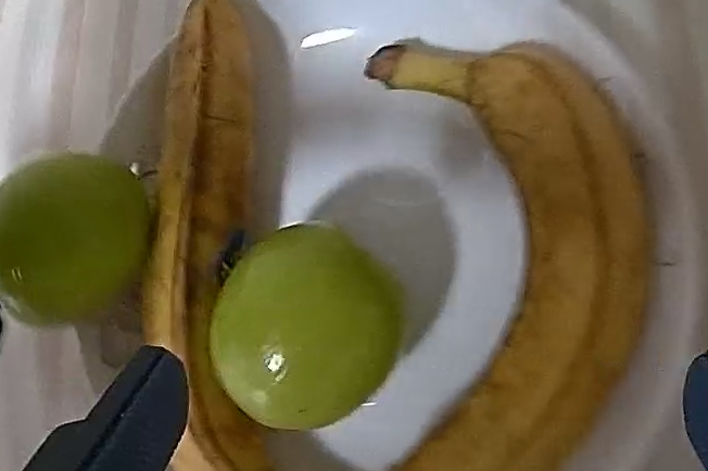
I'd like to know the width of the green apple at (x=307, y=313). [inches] 2.1 in.
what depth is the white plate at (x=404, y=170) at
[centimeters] 22.5 cm.
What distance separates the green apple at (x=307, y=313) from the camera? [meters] 0.171 m.
